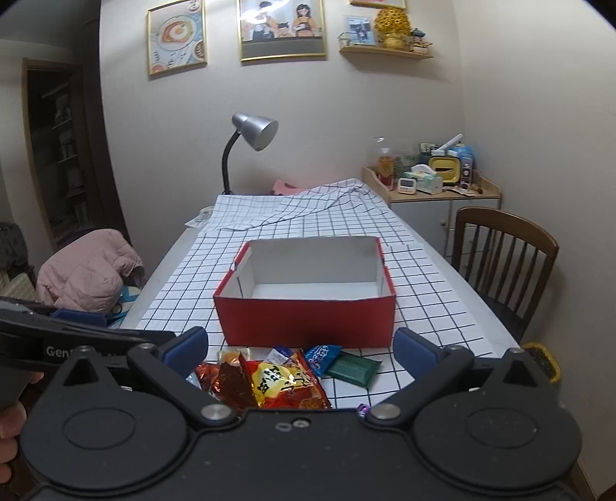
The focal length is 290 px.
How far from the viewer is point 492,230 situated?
0.965 metres

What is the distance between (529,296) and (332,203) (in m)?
0.894

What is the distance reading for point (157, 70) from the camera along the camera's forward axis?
39.55 inches

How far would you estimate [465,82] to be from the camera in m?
1.119

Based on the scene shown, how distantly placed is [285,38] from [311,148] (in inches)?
22.20

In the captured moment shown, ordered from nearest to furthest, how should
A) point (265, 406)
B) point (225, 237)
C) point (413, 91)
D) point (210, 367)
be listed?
point (265, 406)
point (210, 367)
point (225, 237)
point (413, 91)

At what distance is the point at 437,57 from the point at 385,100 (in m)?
0.430

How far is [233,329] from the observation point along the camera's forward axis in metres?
0.463

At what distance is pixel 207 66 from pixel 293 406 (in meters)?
1.376

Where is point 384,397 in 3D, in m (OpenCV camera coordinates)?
(0.116, 0.191, 0.367)

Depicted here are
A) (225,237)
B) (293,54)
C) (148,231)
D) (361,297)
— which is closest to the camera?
(361,297)

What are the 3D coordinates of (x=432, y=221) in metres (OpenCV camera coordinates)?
(0.557, -0.180, 1.131)

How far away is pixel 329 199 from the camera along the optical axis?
1.126 metres

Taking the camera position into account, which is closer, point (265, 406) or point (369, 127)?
point (265, 406)

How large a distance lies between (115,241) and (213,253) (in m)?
0.673

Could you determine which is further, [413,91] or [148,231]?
[148,231]

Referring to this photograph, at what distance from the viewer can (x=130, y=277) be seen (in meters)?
1.220

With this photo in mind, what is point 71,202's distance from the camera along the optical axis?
2.625m

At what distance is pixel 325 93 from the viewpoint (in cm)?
116.8

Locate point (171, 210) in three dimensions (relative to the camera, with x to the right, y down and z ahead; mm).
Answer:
(-672, -266, 1346)

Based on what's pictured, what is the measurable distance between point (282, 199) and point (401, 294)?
74.5 cm

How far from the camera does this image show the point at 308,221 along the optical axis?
100.9 cm

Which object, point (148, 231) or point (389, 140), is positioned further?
point (148, 231)
